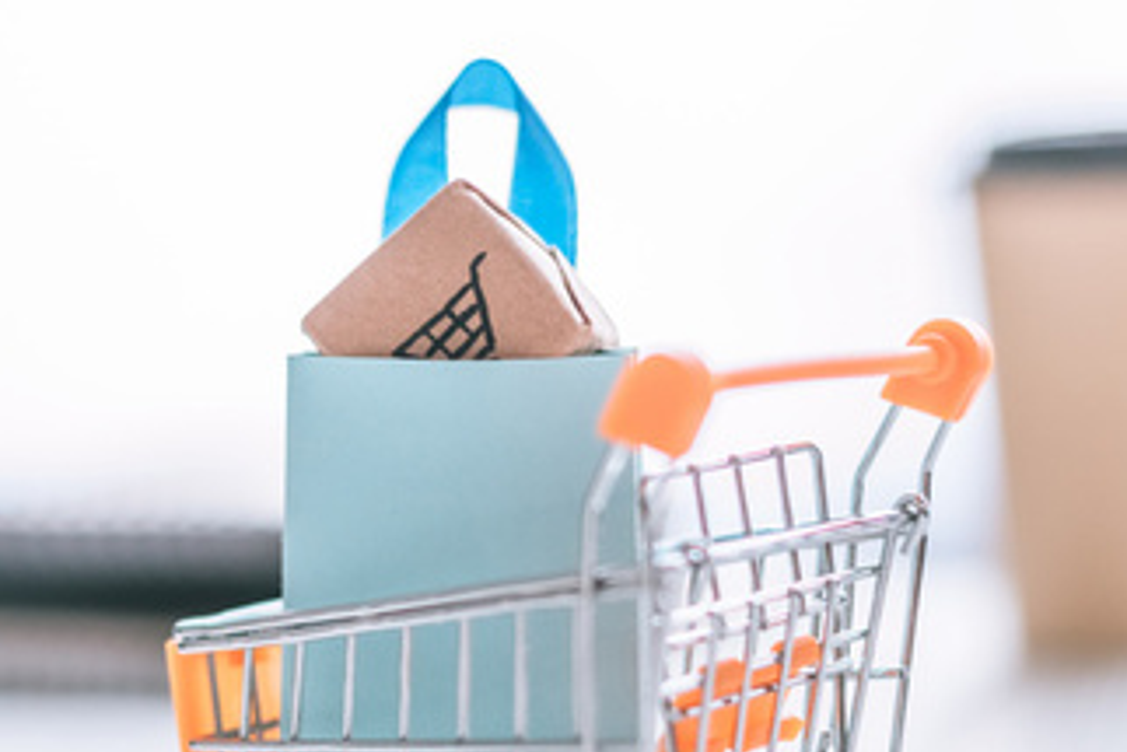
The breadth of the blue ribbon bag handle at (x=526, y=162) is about 22 mm.
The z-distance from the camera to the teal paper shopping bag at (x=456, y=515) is 448 mm.
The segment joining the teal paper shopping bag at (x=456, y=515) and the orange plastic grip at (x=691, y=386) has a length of 48 mm.
